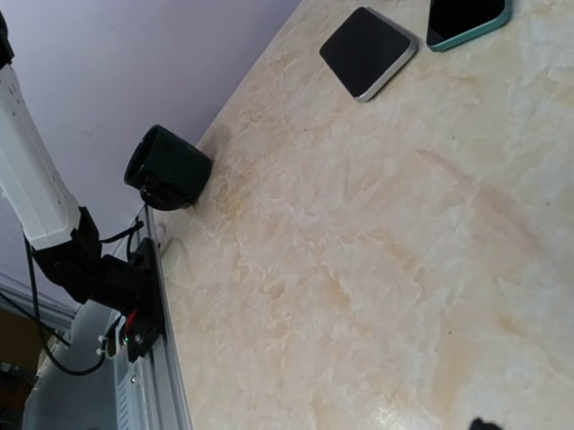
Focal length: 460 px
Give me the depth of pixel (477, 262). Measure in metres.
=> 0.240 metres
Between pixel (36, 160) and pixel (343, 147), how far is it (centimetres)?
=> 30.0 centimetres
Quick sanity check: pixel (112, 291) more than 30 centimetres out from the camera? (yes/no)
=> Yes
